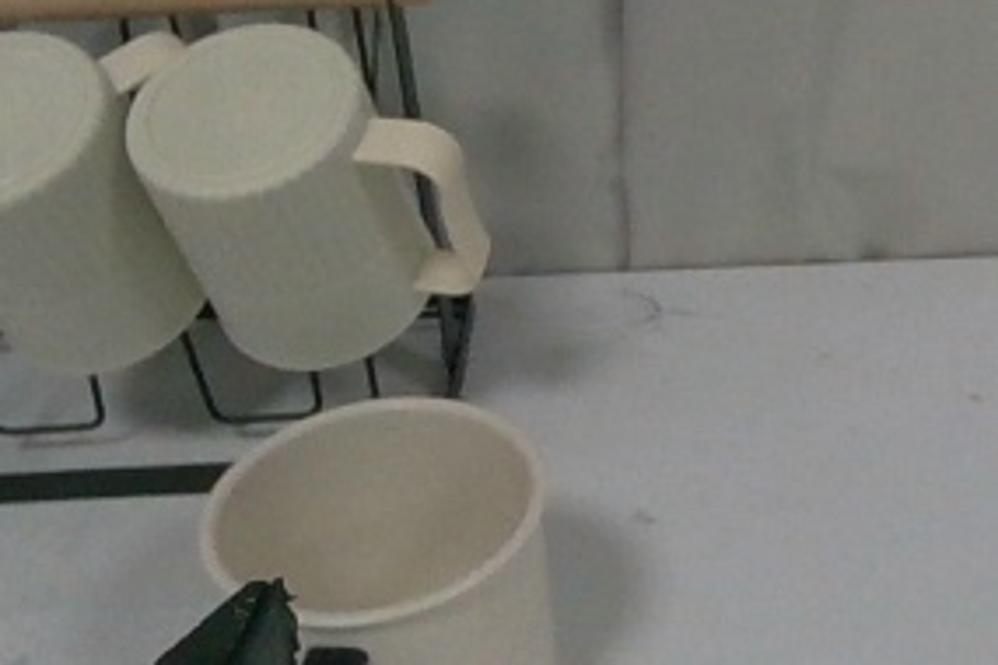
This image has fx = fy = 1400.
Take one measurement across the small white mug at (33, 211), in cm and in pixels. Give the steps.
Real size ≈ 11.7 cm
Opposite edges: (17, 31), (47, 366)
Size in the image = √((47 − 17)² + (366 − 31)²) = 336 px
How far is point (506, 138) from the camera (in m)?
0.604
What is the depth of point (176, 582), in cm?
48.0
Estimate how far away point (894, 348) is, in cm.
59.7
